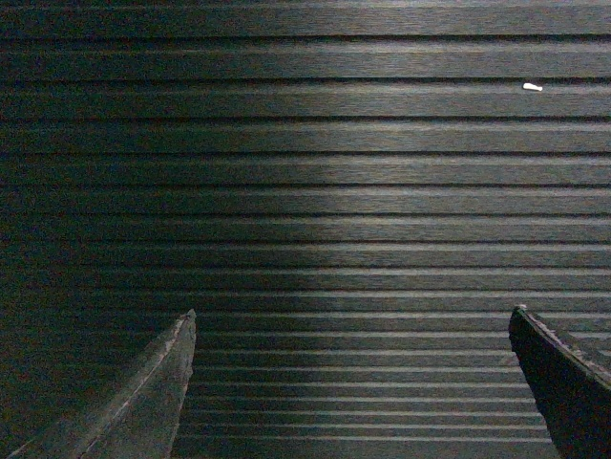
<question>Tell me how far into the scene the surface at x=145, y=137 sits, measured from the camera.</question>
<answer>roughly 254 mm</answer>
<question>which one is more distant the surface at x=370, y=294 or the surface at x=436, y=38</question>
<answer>the surface at x=370, y=294</answer>
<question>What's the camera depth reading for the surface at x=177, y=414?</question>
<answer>roughly 90 mm</answer>
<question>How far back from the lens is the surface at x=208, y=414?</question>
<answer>roughly 395 mm</answer>
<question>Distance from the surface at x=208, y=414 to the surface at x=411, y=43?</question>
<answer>roughly 381 mm</answer>
